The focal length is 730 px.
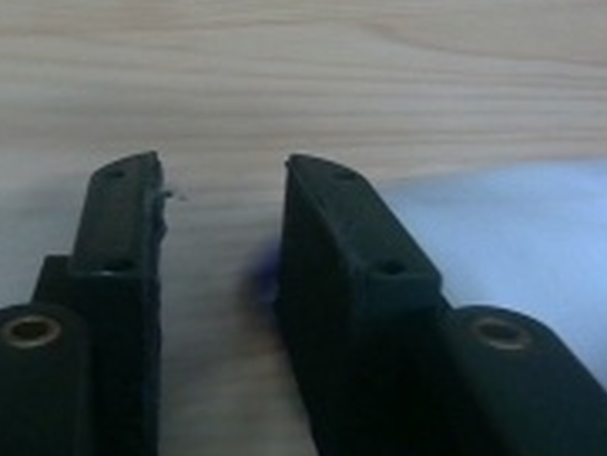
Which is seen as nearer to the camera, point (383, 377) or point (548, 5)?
point (383, 377)

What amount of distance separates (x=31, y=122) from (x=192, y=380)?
0.168 ft

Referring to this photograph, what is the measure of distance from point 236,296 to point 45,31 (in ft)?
0.20

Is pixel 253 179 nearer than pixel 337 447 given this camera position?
No

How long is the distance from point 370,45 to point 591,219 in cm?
5.2

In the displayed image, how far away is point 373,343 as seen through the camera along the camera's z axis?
0.260ft

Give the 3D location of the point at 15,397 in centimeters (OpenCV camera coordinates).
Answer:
(-2.5, 1.5, 6.0)

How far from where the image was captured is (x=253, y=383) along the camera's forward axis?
112 millimetres

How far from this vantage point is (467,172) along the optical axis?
14.1 cm

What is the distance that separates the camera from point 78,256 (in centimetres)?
7.7

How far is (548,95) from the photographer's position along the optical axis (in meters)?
0.16

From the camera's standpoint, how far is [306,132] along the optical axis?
135 millimetres

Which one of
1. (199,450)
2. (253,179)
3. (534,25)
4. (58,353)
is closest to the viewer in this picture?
(58,353)

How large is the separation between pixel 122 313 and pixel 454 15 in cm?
11.1

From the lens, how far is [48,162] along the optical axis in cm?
11.6

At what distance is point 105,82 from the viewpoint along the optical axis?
0.413 feet

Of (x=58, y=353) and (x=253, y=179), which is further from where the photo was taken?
(x=253, y=179)

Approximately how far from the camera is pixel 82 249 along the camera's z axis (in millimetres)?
78

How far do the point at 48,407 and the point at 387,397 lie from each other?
0.04m

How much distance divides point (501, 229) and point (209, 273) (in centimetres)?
5.4

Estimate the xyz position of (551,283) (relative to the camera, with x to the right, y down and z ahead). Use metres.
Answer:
(0.042, 0.009, 0.137)

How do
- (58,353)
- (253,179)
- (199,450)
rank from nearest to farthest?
(58,353) → (199,450) → (253,179)

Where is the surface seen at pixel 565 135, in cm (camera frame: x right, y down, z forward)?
(4.9, -1.8, 15.3)
